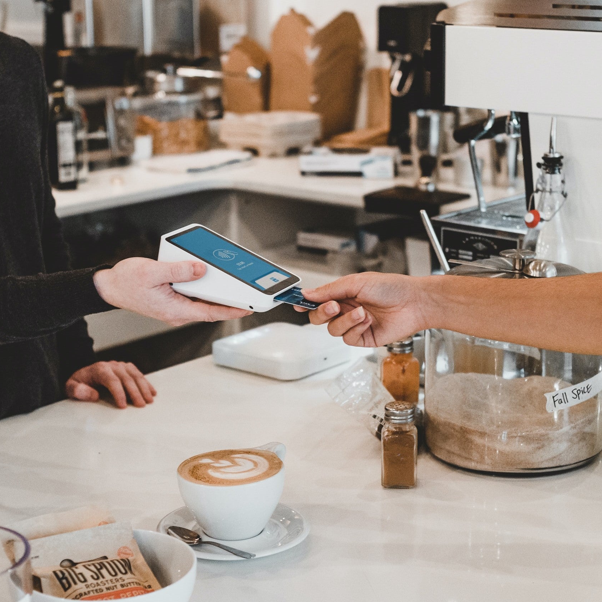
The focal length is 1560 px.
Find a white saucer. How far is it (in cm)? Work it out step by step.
Position in the image: (257, 545)
Endpoints: (159, 531), (309, 534)
Span in the image = √((309 - 159)² + (534 - 531)²) = 150 px
Real span ≈ 14.4 cm
Depth = focal length · real span / span in the image = 1560 · 14.4 / 150 = 149.8 cm
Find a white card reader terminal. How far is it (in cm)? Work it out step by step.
Position in the image: (229, 272)
Endpoints: (161, 241), (312, 308)
Span in the image = √((312 - 161)² + (308 - 241)²) = 165 px
Real span ≈ 16.8 cm
Depth = focal length · real span / span in the image = 1560 · 16.8 / 165 = 158.8 cm
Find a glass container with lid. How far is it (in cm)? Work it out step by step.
Position in the image: (511, 390)
Endpoints: (468, 262), (539, 472)
Span in the image = √((539 - 468)² + (472 - 262)²) = 222 px
Real span ≈ 23.2 cm
Depth = focal length · real span / span in the image = 1560 · 23.2 / 222 = 163.0 cm
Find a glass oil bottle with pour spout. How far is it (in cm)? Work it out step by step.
Position in the image: (550, 207)
Endpoints: (550, 260), (551, 118)
Span in the image = √((551 - 550)² + (260 - 118)²) = 142 px
Real span ≈ 17.3 cm
Depth = focal length · real span / span in the image = 1560 · 17.3 / 142 = 190.1 cm
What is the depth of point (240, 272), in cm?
157.9
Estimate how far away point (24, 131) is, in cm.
196.0
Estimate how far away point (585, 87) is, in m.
1.757
